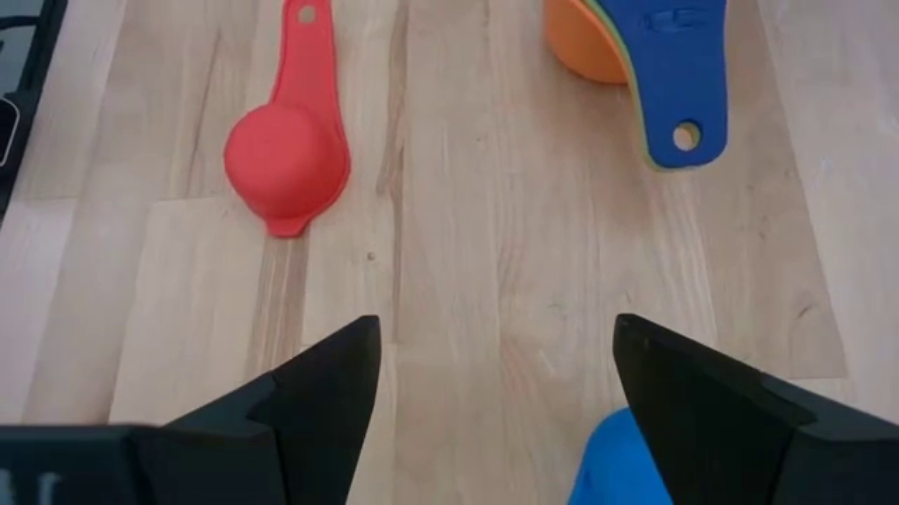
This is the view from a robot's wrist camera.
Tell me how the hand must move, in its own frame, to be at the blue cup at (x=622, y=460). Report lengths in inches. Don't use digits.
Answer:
Right two inches / down three inches / forward one inch.
